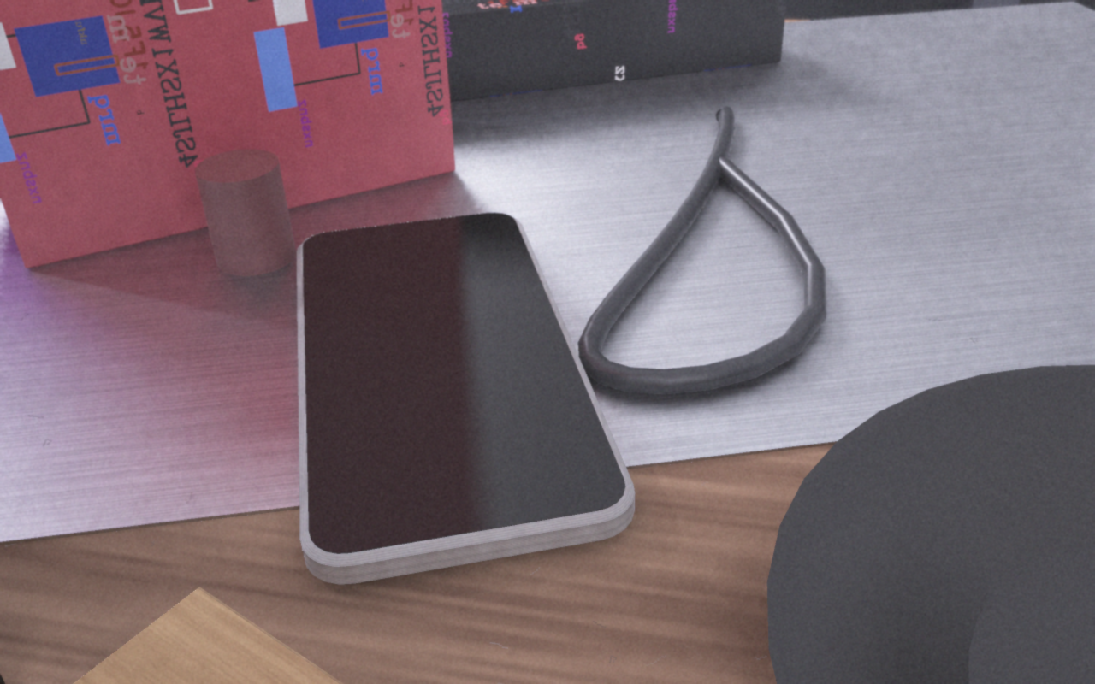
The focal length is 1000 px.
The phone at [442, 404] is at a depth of 23.8 cm.
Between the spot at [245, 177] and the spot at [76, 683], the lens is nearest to the spot at [76, 683].
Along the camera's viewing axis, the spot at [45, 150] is 30.2 cm out.
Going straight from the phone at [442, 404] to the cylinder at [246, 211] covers 10.3 cm.
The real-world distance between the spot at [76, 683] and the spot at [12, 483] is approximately 11.1 cm.
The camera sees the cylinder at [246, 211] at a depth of 29.8 cm.
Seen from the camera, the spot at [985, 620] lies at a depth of 18.7 cm.
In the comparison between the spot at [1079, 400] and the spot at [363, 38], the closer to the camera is the spot at [1079, 400].
